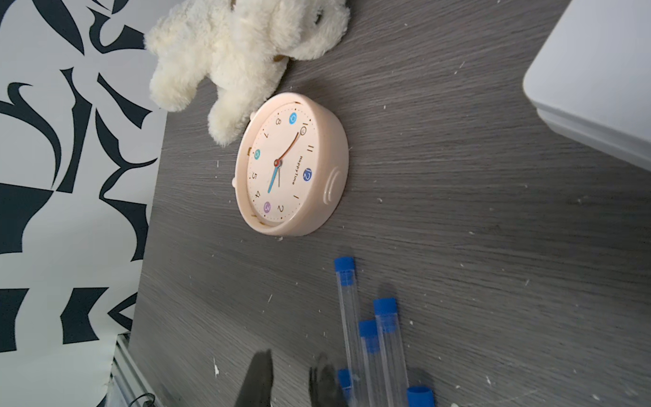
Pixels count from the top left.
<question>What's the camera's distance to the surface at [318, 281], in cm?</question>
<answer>28.0 cm</answer>
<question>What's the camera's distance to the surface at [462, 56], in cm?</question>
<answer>21.4 cm</answer>
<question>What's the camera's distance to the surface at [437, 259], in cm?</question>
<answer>21.3 cm</answer>
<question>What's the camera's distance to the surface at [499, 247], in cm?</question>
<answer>19.1 cm</answer>
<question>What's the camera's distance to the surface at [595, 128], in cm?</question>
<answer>13.1 cm</answer>
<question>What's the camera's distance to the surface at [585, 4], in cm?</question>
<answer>12.7 cm</answer>
